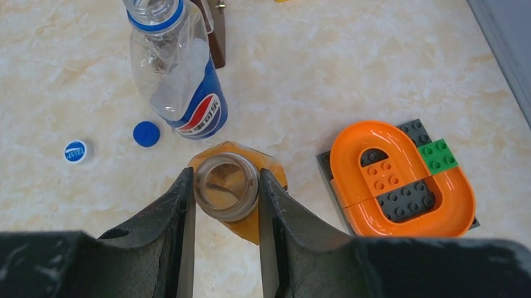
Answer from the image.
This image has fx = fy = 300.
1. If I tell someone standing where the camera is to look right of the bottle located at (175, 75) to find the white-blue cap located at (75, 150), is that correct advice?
No
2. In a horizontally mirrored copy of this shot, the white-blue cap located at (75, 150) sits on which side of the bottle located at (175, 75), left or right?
Right
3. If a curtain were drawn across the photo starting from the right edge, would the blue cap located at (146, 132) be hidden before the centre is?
No
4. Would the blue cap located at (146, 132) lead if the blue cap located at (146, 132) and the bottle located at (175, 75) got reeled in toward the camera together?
No
